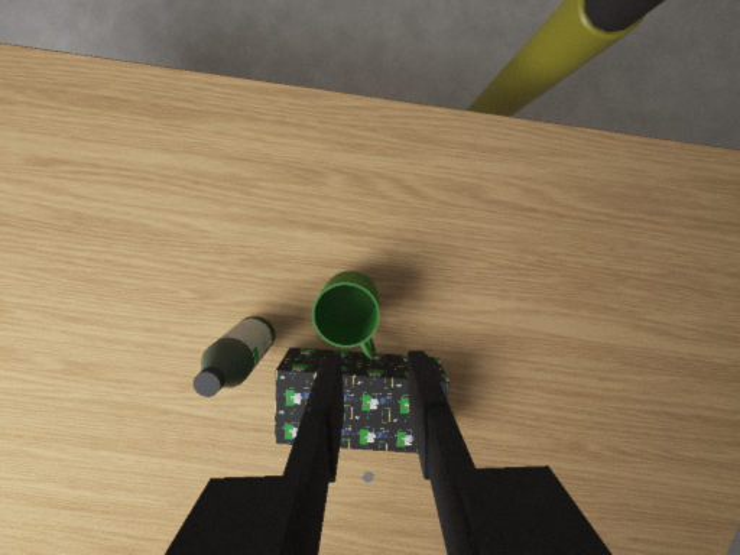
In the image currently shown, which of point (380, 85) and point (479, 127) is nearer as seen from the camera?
point (479, 127)

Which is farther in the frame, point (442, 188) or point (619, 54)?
point (619, 54)

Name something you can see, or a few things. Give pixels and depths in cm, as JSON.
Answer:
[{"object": "mug", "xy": [347, 311], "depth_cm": 48.2}, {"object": "box", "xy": [364, 398], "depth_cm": 43.1}, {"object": "bottle", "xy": [234, 356], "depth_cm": 37.9}]

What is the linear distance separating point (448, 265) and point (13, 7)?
151.4cm

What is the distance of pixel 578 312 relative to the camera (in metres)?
0.48

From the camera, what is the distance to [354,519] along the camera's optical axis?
55.9cm

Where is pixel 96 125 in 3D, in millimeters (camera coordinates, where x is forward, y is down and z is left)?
(438, -210, 378)

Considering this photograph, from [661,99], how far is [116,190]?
1.45 meters

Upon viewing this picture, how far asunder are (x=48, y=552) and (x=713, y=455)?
1.18 m

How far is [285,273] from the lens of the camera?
476 mm

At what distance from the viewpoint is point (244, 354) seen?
0.39 meters

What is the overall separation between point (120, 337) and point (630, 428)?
83.3 centimetres

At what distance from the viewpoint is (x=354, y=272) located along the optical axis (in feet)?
1.53

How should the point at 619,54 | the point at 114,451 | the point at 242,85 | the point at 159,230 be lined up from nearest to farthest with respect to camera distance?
the point at 242,85 → the point at 159,230 → the point at 114,451 → the point at 619,54

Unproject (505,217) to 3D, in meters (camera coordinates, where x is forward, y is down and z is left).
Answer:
(0.458, -0.087, -0.195)

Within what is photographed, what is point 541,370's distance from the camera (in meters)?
0.50

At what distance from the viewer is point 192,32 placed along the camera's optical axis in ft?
3.18

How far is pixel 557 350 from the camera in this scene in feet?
1.63
